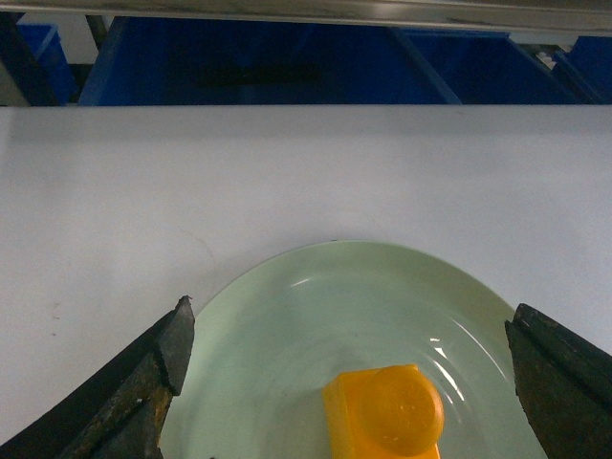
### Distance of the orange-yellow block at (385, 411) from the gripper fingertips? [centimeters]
Distance is 3.3cm.

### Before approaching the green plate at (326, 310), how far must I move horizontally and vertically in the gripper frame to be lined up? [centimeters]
Go 0.2cm left and 5.4cm down.

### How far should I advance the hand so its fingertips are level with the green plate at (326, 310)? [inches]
Close to 2.7in.

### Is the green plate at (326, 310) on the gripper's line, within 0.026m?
No

